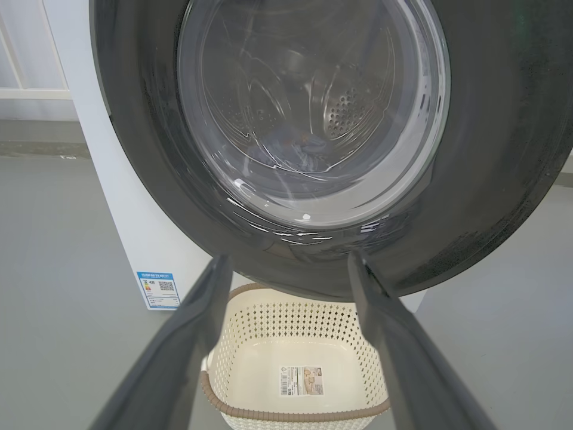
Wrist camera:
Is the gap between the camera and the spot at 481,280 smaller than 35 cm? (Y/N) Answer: N.
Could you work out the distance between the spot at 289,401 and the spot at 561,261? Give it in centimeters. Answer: 85.9 cm.
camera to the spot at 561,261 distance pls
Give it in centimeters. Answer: 78.6 cm.
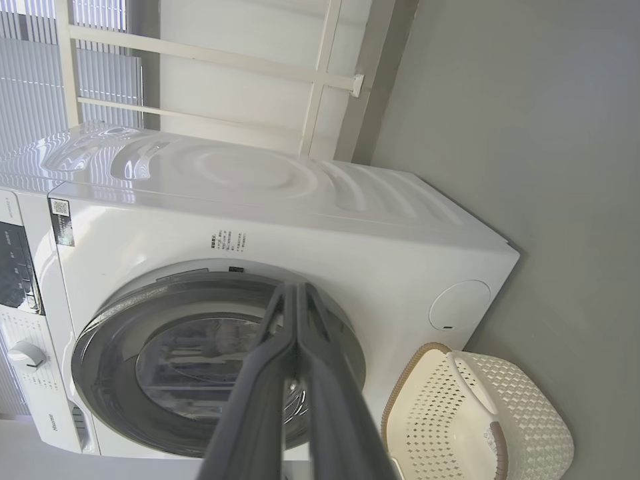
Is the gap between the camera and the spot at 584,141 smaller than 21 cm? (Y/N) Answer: N.
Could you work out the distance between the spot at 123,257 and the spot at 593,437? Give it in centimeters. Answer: 60.4 cm.
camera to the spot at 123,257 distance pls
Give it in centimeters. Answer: 37.4 cm.
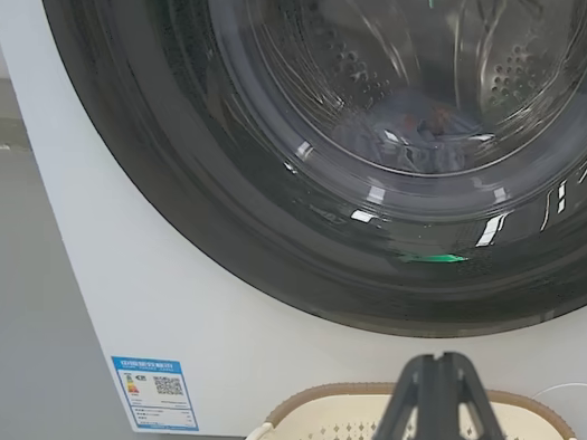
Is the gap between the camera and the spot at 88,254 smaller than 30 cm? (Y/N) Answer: N.
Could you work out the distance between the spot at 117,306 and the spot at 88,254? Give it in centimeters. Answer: 5.7 cm.
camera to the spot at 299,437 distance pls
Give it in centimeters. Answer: 51.2 cm.
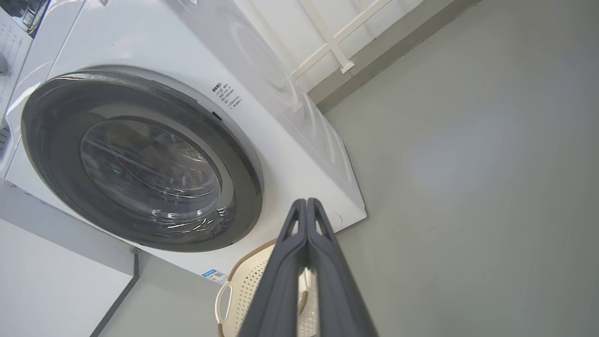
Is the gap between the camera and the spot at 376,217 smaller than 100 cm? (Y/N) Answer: Y.
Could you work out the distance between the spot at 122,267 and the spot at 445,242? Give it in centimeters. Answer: 186.1 cm.
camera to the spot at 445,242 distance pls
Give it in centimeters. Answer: 45.4 cm.
